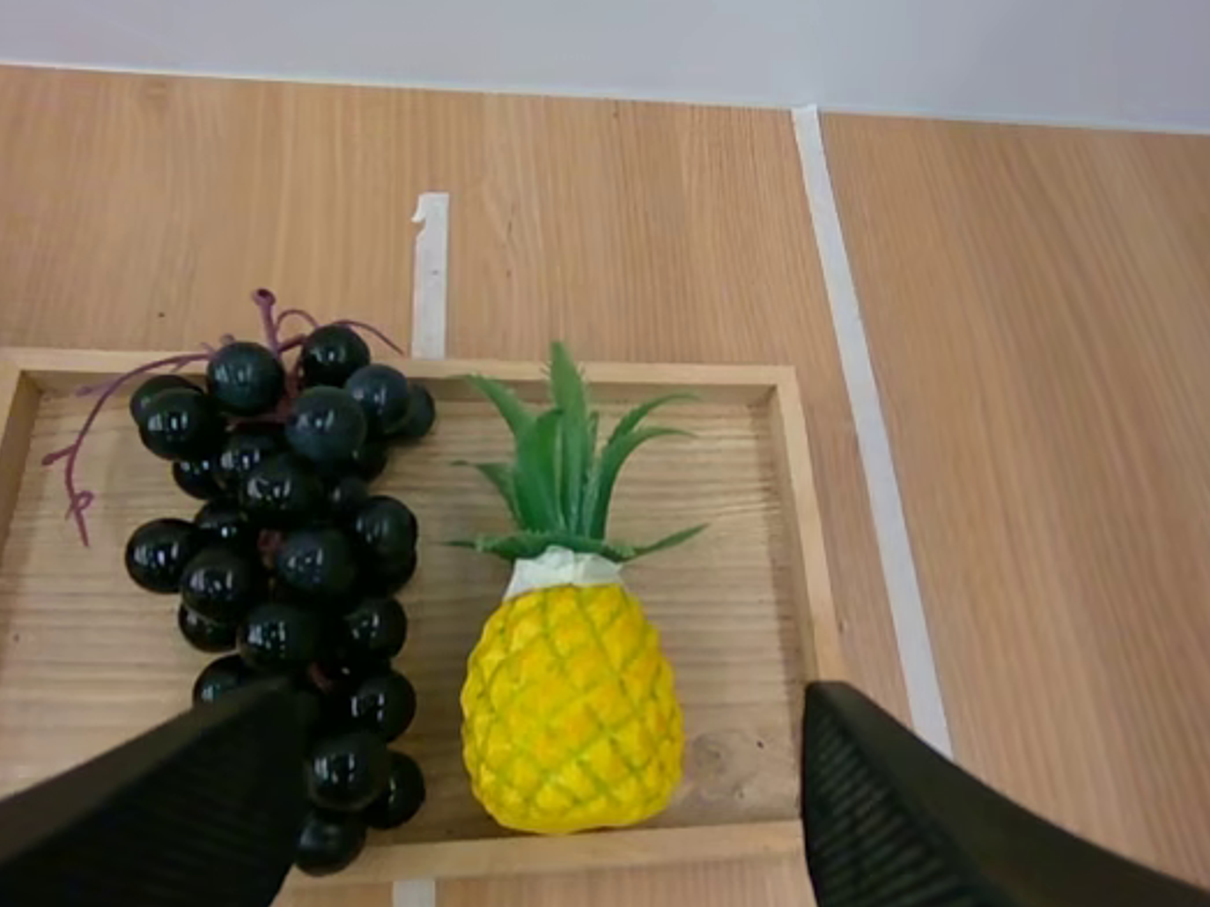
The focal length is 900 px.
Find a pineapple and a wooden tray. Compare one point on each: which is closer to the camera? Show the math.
Pineapple: pixel (572, 720), depth ≈ 21.8 cm
Wooden tray: pixel (42, 662), depth ≈ 26.0 cm
Compare the depths: 21.8 < 26.0
Closer: pineapple
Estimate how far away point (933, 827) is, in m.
0.076
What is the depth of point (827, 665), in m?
0.276
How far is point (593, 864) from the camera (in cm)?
24.3
